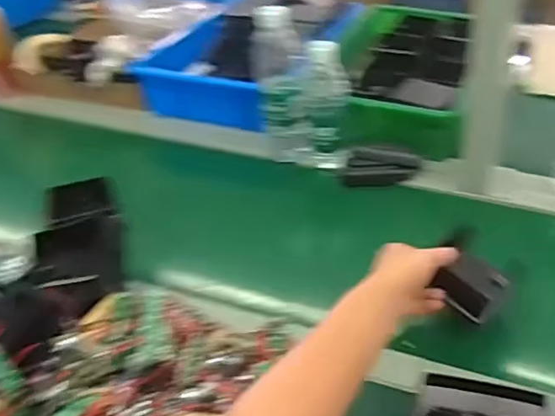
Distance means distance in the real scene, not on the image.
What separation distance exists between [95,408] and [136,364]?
0.147 ft

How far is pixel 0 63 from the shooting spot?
1187mm

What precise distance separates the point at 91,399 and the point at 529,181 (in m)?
0.623

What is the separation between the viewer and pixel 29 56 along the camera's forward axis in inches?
45.58

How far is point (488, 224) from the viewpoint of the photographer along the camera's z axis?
867mm

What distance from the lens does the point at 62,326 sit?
0.640 m

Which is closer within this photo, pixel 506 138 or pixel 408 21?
pixel 506 138

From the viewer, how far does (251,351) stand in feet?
1.769

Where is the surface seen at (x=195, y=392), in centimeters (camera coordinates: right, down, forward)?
(-6.1, 14.7, 48.3)

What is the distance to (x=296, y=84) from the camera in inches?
33.56

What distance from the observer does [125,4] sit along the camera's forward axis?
135.5 cm

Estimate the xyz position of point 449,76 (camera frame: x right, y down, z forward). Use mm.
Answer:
(277, -213, 901)

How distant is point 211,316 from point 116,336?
0.091 meters

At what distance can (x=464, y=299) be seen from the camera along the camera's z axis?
0.572m

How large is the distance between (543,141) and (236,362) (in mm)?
517

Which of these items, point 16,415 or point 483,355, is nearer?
point 16,415

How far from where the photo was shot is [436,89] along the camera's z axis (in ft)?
2.864

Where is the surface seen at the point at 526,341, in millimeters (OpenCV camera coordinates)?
(381, 205, 835)

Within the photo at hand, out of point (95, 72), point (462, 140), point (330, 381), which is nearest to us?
point (330, 381)

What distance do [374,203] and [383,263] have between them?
497 millimetres

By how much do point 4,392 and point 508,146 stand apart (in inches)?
26.57

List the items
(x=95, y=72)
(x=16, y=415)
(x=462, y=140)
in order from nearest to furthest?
1. (x=16, y=415)
2. (x=462, y=140)
3. (x=95, y=72)

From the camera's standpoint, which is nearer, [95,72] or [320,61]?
[320,61]
